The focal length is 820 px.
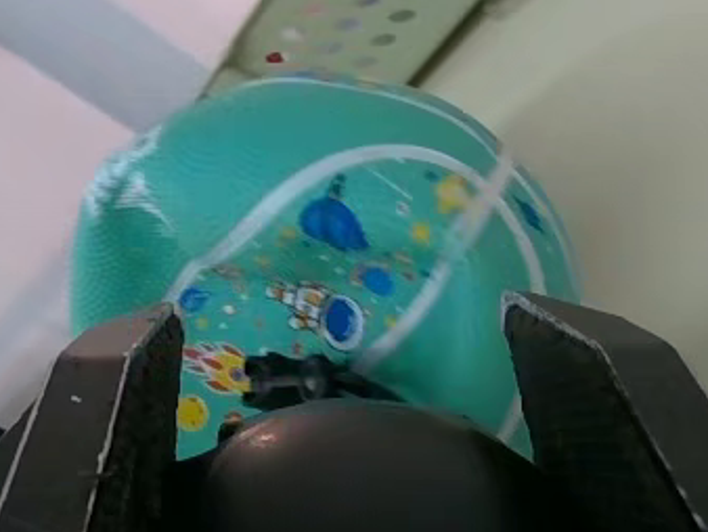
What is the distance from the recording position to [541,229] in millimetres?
224

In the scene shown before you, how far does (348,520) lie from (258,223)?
0.17m

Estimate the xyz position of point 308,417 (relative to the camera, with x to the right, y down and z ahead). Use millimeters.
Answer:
(-5, 15, 81)

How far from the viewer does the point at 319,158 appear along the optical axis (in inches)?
8.73

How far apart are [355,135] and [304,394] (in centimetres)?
7.5

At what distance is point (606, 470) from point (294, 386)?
0.559 ft

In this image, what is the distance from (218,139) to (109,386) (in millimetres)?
176

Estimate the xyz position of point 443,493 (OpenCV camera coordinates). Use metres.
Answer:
(0.008, 0.020, 0.073)

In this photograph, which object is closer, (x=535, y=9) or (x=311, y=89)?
(x=311, y=89)

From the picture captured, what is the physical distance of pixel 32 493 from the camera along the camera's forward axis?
5.9 cm

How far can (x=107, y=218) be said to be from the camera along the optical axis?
266mm

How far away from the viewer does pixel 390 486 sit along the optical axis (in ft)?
0.24

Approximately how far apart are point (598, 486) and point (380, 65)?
437 mm

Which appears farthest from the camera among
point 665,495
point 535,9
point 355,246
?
point 535,9

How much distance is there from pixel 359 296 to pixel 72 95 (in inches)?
33.83

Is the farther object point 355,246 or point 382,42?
point 382,42

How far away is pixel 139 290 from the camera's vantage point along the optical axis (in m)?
0.28

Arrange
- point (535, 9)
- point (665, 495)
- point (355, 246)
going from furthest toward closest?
point (535, 9) > point (355, 246) > point (665, 495)

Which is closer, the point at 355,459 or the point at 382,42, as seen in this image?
the point at 355,459

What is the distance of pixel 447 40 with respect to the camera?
0.49m

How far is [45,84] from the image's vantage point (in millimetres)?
991

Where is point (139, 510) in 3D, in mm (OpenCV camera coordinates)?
(-19, 22, 71)

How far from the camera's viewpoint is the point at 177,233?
0.26 metres
